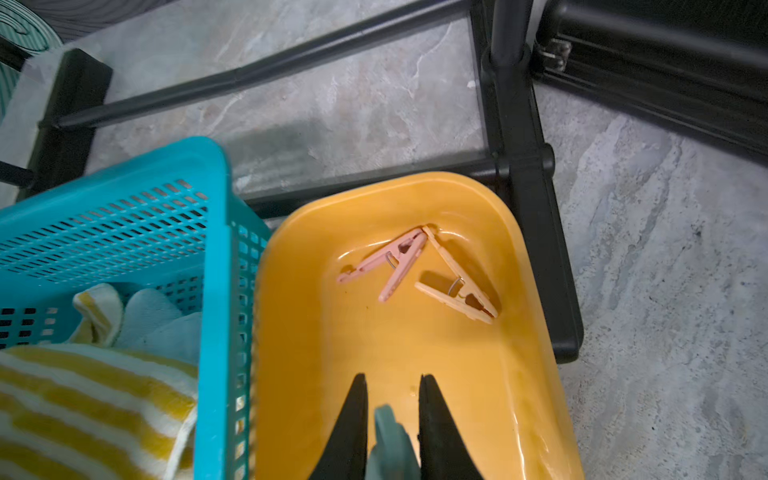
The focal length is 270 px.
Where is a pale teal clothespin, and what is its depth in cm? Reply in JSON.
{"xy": [388, 436], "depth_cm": 8.3}
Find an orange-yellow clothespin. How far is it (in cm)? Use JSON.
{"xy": [471, 286], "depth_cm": 19.4}
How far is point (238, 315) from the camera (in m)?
0.14
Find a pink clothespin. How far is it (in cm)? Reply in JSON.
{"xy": [391, 261], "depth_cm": 22.1}
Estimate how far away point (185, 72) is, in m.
0.37
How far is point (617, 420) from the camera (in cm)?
16.6
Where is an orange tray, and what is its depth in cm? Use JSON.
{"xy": [415, 353], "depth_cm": 20.3}
